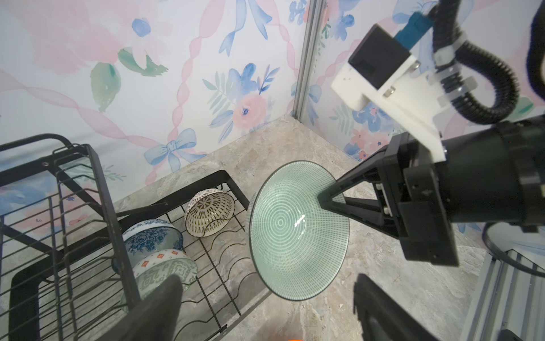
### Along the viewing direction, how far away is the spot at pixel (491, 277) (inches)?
17.1 inches

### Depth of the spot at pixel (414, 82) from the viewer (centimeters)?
13.2 centimeters

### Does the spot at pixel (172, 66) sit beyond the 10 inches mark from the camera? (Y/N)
Y

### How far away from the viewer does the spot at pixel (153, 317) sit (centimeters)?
6.9 centimeters

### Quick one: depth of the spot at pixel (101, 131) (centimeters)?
40.5 centimeters

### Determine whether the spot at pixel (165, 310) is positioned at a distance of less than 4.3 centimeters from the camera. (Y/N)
N

